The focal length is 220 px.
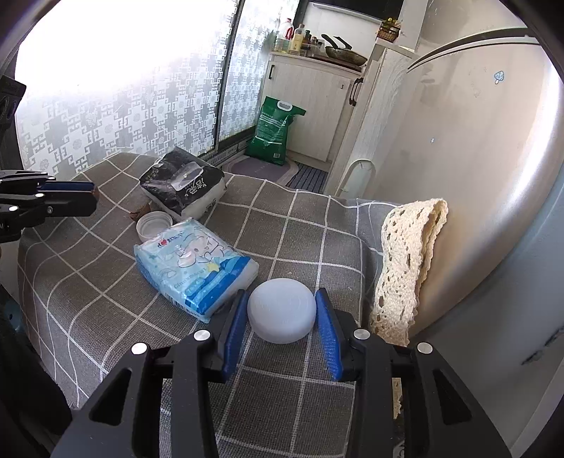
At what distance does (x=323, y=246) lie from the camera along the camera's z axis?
16.6 cm

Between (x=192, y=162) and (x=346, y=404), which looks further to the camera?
(x=192, y=162)

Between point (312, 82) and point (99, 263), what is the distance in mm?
1372

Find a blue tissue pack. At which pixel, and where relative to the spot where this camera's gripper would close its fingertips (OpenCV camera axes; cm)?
(196, 271), offset (-4.8, -1.8, -1.7)

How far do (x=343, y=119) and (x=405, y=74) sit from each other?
960mm

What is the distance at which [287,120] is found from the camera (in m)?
1.204

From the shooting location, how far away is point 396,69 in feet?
1.012

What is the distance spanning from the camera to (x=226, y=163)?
46.43 inches

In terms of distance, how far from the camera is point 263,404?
78mm

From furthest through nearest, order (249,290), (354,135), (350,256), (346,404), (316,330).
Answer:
1. (354,135)
2. (350,256)
3. (249,290)
4. (316,330)
5. (346,404)

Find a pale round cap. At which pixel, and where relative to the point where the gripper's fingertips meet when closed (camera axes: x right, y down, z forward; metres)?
(281, 315), offset (-0.001, 0.004, -0.022)

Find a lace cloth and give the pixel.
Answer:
(409, 261)

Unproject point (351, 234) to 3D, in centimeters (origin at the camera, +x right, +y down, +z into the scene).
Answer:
(6.1, -0.3, 18.0)

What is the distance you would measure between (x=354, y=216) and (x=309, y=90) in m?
1.256

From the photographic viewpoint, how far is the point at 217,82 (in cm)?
76.2

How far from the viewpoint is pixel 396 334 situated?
108mm

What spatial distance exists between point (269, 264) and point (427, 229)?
0.109 metres

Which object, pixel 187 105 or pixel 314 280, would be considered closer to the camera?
pixel 314 280

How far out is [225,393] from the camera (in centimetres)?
8.0

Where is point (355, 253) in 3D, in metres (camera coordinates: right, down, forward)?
(0.057, 0.012, 0.160)

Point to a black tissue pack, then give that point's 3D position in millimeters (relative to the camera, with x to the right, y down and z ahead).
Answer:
(183, 187), at (-79, -41, 158)
